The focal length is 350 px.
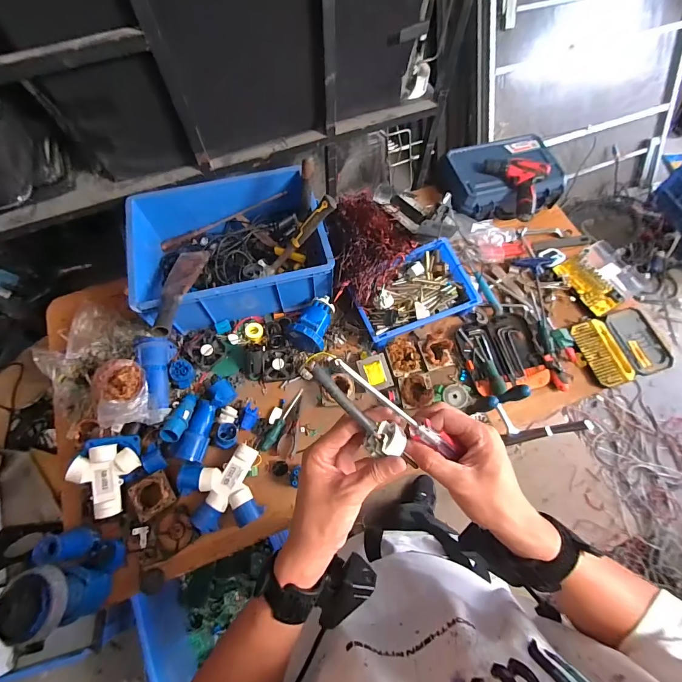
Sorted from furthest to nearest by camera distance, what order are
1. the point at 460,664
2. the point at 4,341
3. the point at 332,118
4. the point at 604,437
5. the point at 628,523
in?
the point at 604,437 > the point at 628,523 > the point at 4,341 > the point at 332,118 > the point at 460,664

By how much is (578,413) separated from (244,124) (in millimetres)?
1842

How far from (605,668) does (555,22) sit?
7.676 feet

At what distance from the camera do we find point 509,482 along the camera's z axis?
306 millimetres

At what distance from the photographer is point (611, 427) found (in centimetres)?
170.0

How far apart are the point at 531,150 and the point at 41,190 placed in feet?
4.555

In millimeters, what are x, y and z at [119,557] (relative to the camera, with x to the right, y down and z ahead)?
(-470, 461, 752)

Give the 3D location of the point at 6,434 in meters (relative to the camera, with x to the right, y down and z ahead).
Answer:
(-1.066, 0.299, 1.126)

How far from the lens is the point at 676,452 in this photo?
1.700 meters

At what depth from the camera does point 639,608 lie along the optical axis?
317mm

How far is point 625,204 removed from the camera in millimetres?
2120

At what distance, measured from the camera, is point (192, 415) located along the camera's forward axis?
32.95 inches

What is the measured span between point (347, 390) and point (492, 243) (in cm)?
64.5

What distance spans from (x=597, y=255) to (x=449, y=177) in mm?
526

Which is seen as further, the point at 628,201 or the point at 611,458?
the point at 628,201

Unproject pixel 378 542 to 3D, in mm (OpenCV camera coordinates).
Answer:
(60, 320, 560)

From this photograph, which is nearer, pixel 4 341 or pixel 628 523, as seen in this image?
pixel 4 341

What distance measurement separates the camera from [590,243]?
1125mm

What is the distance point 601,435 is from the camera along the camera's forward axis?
1.684 m

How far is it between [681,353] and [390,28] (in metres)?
2.166

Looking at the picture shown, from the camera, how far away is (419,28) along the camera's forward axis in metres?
0.928

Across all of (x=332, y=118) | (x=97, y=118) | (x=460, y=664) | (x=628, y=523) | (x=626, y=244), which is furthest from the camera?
(x=626, y=244)

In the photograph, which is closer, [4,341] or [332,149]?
[332,149]
